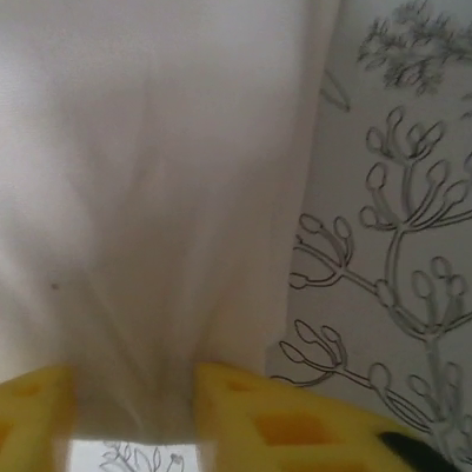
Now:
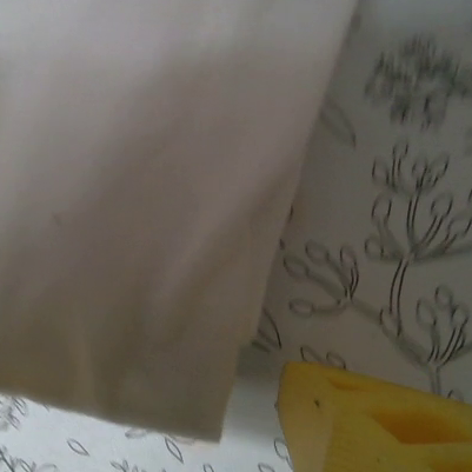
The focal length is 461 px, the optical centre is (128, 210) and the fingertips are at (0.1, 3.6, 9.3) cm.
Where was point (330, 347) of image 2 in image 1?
[325, 320]
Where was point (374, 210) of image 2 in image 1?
[369, 179]
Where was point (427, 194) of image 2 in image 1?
[423, 162]
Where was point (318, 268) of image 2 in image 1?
[312, 239]
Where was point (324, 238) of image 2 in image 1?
[317, 208]
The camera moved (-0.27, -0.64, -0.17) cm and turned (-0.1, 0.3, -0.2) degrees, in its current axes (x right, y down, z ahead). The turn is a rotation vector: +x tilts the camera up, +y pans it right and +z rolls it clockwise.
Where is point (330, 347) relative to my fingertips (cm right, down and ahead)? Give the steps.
Match in image 1: (325, 320)
Lens distortion: small
With the camera's turn undone = (325, 320) rotated by (0.1, -0.3, 0.2) degrees = (322, 320)
Parallax in y = 320 - 347 = -27 px
Pixels from centre = 320 - 210 = 110 px
Depth = (focal length * move down - pixels from centre * move ahead) / parallax = (461 * (-0.64) - 110 * (-0.17)) / (-27) = (-295.04 - (-18.7)) / (-27) = -276.34 / (-27) = 10.2 cm
Right of the camera = (x - centre x) * depth / focal length = (330 - 128) * 10.2 / 461 = 4.5 cm
Down from the camera = (y - centre y) * depth / focal length = (347 - 210) * 10.2 / 461 = 3.0 cm
From the fingertips = (right, down, depth) - fingertips = (4.5, 3.0, 10.2) - (0.1, 3.6, 9.3) = (4.4, -0.6, 0.9) cm
Would the fingertips close on that exact spot? maybe
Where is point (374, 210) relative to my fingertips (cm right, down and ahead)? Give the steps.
Match in image 1: (369, 179)
Lens distortion: small
With the camera's turn undone = (369, 179) rotated by (0.1, -0.3, 0.2) degrees = (366, 179)
Parallax in y = 179 - 210 = -31 px
Pixels from centre = 179 - 210 = -31 px
Depth = (focal length * move down - pixels from centre * move ahead) / parallax = (461 * (-0.64) - (-31) * (-0.17)) / (-31) = (-295.04 - 5.27) / (-31) = -300.31 / (-31) = 9.7 cm
Right of the camera = (x - centre x) * depth / focal length = (374 - 128) * 9.7 / 461 = 5.2 cm
Down from the camera = (y - centre y) * depth / focal length = (210 - 210) * 9.7 / 461 = 0.0 cm
From the fingertips = (right, down, depth) - fingertips = (5.2, 0.0, 9.7) - (0.1, 3.6, 9.3) = (5.1, -3.6, 0.4) cm
Would the fingertips close on that exact spot? no
